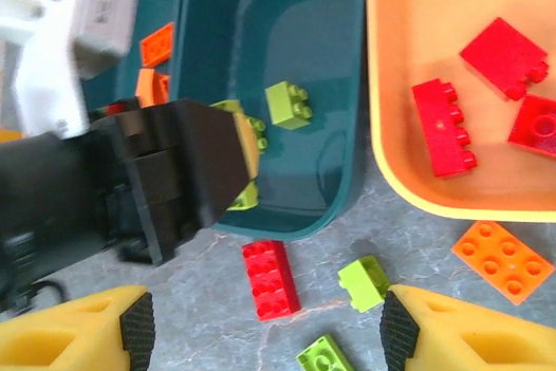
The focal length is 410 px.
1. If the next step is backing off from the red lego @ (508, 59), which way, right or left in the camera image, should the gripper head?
left
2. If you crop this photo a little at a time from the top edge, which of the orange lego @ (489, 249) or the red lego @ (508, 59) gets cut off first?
the red lego
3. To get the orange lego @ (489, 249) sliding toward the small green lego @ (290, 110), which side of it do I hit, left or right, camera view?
right
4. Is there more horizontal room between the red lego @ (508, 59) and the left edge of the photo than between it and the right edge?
yes
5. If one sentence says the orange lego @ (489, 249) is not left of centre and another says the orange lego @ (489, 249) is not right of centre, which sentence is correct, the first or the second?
the first
